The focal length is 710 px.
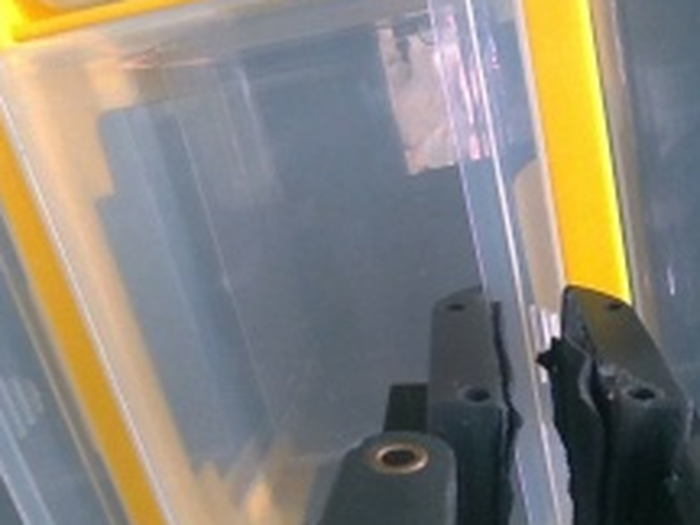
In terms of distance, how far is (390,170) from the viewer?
11.5cm

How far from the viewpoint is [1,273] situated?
0.14 m

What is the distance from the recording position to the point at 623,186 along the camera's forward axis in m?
0.12

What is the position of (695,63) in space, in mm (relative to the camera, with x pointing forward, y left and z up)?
(116, -60, 35)

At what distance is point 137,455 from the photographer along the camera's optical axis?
144 mm

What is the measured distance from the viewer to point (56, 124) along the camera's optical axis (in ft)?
0.44

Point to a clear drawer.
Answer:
(267, 238)

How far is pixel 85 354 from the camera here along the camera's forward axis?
140 mm

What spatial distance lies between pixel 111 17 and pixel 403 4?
0.05 meters

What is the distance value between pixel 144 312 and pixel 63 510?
0.141ft

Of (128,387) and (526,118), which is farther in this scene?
(128,387)

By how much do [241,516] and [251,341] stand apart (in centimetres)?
3.4

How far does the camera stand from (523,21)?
11.1 centimetres

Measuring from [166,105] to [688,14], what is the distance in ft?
0.30

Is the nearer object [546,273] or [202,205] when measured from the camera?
[546,273]

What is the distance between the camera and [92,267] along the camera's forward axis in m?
0.14

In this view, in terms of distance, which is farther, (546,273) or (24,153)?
(24,153)

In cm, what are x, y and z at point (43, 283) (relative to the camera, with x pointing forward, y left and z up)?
(13.7, 5.4, -0.4)
